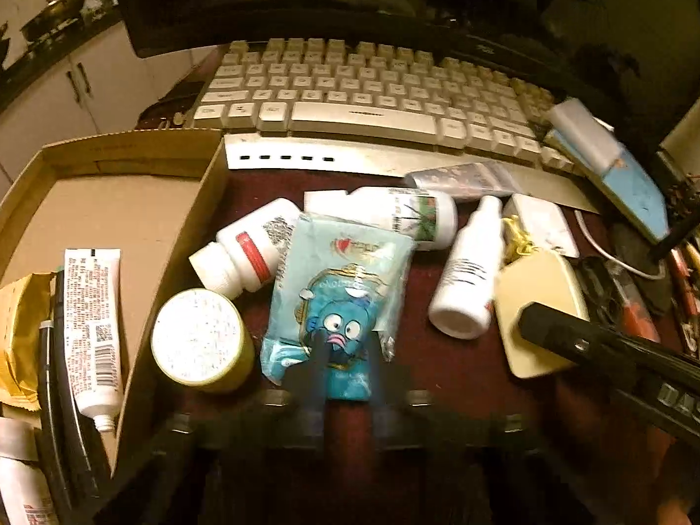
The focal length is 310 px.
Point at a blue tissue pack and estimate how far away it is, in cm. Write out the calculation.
Position in the image: (340, 277)
Opposite edges: (273, 295), (398, 322)
Size in pixels = sqrt((398 - 273)^2 + (322 - 295)^2) = 128 px
Actual size ≈ 5.4 cm
Distance = focal length * actual size / size in pixels = 310 * 5.4 / 128 = 13.1 cm
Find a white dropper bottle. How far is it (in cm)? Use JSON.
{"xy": [464, 295], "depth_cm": 13.0}
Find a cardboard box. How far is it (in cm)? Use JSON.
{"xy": [138, 192], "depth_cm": 17.5}
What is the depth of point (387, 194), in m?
0.150
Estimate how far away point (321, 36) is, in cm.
22.3
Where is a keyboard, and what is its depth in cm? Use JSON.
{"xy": [286, 86], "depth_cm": 20.3}
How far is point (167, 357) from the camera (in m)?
0.098
